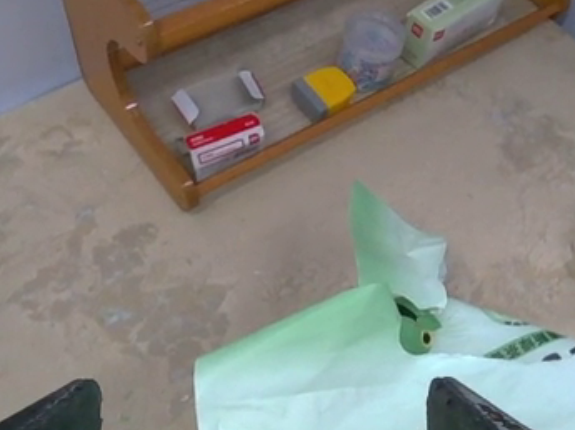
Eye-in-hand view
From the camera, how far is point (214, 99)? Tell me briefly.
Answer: Close to 62.8 cm.
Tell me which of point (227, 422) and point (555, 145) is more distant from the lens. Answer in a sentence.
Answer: My answer is point (555, 145).
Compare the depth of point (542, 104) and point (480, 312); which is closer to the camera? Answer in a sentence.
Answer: The nearer one is point (480, 312).
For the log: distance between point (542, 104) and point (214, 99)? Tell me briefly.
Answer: Just about 33.4 cm.
